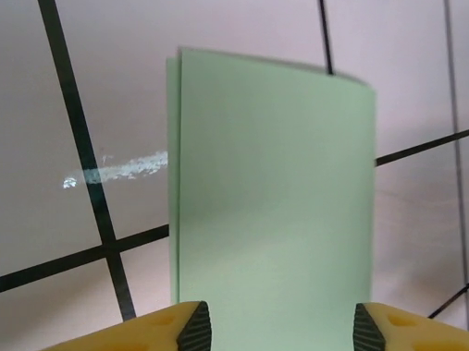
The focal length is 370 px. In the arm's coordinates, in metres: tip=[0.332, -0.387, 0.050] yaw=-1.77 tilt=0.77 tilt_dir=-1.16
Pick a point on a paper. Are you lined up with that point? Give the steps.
Paper: at (274, 194)
Where the gripper would land if lowered vertically: (207, 280)
Offset right in the image: about 0.028 m
Offset up in the image: about 0.028 m
Image right, in the arm's axes = (cos(yaw), sin(yaw)) = (cos(-1.77), sin(-1.77)) = (-0.198, -0.980)
Image up, in the arm's axes = (-sin(yaw), cos(yaw)) = (0.980, -0.198)
Move = offset right * image right + offset up * image up = 0.028 * (-0.198, -0.980) + 0.028 * (0.980, -0.198) = (0.022, -0.033) m
New position = tip + move = (0.332, -0.387) + (0.022, -0.033) = (0.354, -0.420) m
Length of the move = sqrt(0.022^2 + (-0.033)^2) = 0.040 m
Lined up (within 0.02 m)? 0.040 >= 0.02, so no
